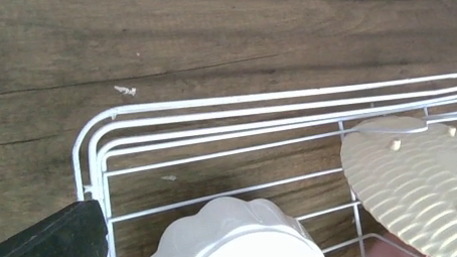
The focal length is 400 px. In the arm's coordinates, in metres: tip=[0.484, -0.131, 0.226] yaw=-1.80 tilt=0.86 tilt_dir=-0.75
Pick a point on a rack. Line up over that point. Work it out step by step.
Rack: pixel (135, 140)
Going straight down, the gripper lands at: (136, 204)
Gap right in the image: about -0.004 m
Gap up in the image: about 0.044 m
Image right, in the arm's axes = (cos(yaw), sin(yaw)) = (cos(-1.80), sin(-1.80)) = (-0.227, -0.974)
Image up, in the arm's axes = (-sin(yaw), cos(yaw)) = (0.974, -0.227)
Move = gap right * image right + gap up * image up = -0.004 * (-0.227, -0.974) + 0.044 * (0.974, -0.227) = (0.044, -0.006) m
New position = tip + move = (0.484, -0.131) + (0.044, -0.006) = (0.528, -0.137) m
Length of the move = sqrt(0.044^2 + (-0.006)^2) = 0.044 m
Lined up before moving (within 0.02 m)? 0.044 >= 0.02, so no
